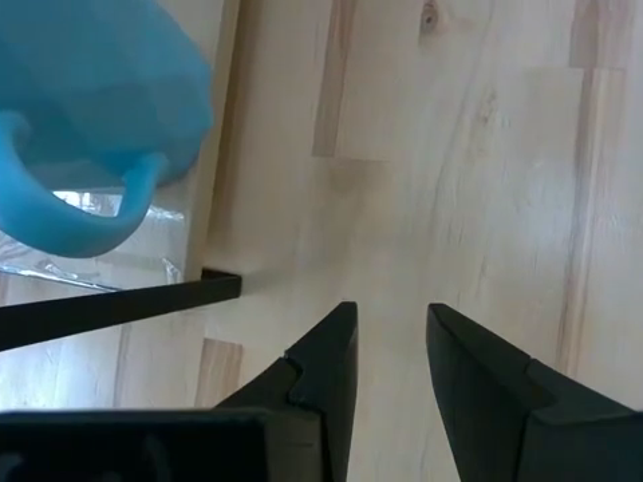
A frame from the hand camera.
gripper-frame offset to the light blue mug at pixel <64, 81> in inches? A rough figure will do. 3 inches to the left, 2 inches up and 1 inch forward.
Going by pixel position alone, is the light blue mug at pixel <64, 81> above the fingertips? Yes.
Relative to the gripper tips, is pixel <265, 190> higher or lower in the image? Pixel <265, 190> is higher in the image.
